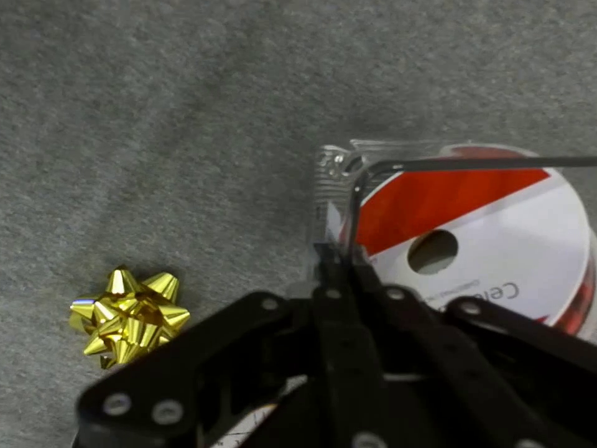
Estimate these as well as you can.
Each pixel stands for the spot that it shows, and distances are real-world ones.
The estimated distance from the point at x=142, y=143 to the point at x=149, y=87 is 3.0 cm.
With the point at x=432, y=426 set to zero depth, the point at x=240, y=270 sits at 19.2 cm.
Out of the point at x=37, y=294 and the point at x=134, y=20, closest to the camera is the point at x=134, y=20.
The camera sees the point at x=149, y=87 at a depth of 23.4 cm.
